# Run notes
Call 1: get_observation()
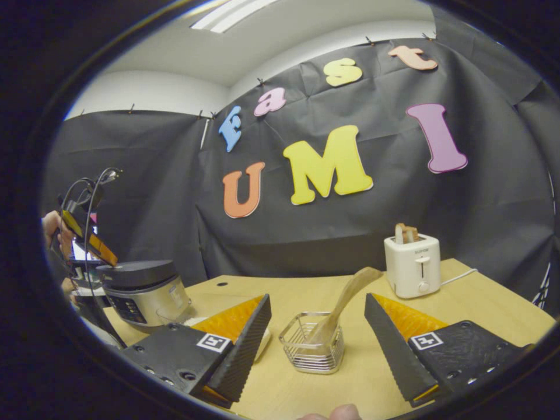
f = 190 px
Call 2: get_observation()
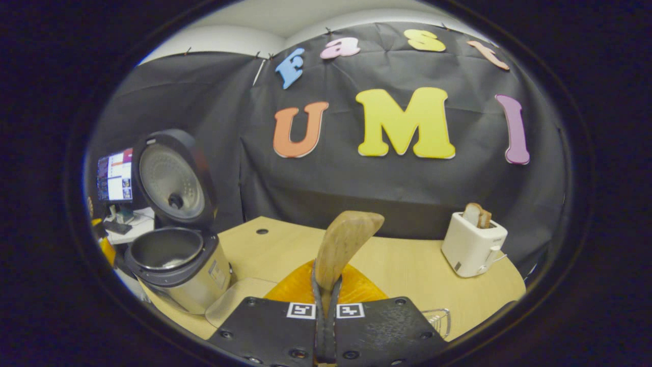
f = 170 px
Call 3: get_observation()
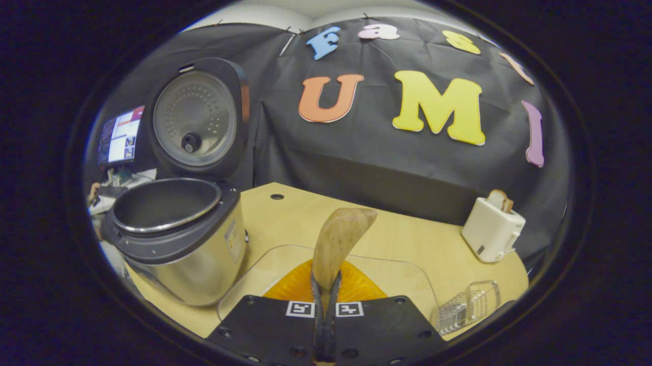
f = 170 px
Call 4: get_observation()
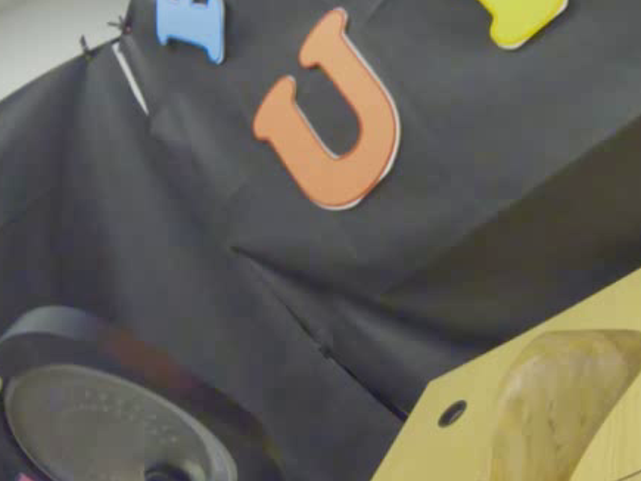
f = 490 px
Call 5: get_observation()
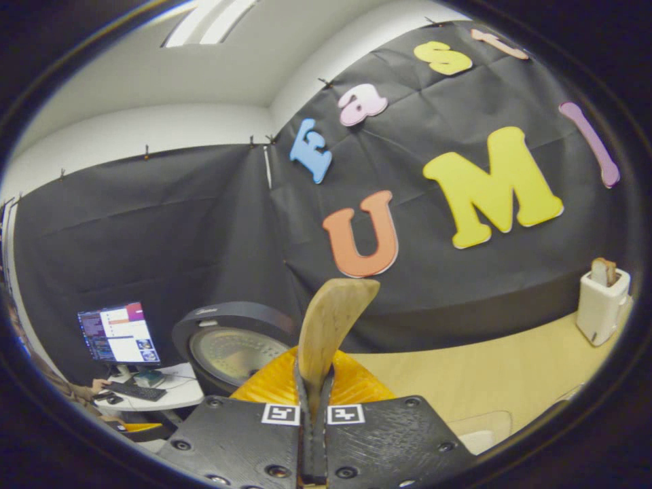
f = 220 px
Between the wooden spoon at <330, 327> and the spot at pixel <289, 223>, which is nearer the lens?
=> The wooden spoon at <330, 327>.
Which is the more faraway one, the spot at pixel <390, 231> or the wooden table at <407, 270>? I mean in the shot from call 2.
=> The spot at pixel <390, 231>.
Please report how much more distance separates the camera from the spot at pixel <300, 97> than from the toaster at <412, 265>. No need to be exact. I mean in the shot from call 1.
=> 51 centimetres.
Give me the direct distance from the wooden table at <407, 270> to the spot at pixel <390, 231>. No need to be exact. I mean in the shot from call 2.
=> 24 centimetres.
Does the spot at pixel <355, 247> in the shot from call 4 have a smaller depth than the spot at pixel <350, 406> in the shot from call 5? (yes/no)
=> No.
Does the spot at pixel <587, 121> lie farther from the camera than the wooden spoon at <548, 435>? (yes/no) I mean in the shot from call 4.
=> Yes.
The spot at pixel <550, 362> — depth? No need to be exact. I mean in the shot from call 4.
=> 9 centimetres.
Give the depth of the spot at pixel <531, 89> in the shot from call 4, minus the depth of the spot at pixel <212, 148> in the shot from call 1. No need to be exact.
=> -78 centimetres.
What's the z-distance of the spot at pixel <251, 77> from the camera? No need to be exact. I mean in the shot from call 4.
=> 91 centimetres.
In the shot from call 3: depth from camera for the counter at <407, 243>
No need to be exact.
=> 39 centimetres.
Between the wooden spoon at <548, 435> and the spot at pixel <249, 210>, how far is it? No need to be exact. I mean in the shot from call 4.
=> 99 centimetres.
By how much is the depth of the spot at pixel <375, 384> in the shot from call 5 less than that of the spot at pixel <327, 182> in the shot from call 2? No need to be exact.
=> 63 centimetres.
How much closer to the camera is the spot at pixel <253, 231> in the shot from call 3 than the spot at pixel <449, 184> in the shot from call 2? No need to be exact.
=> 8 centimetres.
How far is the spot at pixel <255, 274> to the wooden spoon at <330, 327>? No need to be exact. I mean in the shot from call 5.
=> 104 centimetres.
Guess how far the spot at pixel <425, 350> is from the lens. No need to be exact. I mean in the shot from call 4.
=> 94 centimetres.
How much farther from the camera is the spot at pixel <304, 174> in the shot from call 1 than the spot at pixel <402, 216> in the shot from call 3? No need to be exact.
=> 22 centimetres.
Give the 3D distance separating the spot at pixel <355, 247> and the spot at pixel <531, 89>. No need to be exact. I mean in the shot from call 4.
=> 46 centimetres.
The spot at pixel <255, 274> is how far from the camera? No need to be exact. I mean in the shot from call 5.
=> 107 centimetres.
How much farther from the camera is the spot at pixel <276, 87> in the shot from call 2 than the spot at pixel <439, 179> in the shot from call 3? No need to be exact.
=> 35 centimetres.
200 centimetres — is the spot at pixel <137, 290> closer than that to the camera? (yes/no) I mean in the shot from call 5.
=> Yes.
